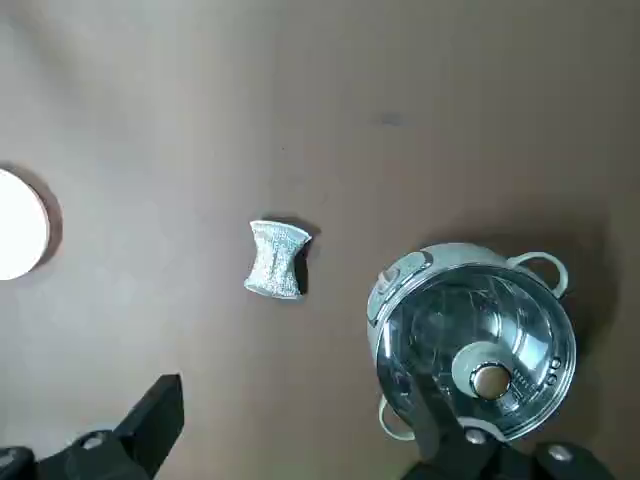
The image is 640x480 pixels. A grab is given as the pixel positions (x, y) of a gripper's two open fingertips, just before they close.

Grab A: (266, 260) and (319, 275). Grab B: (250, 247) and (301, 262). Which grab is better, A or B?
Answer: B

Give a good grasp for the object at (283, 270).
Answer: [[253, 253], [301, 269]]

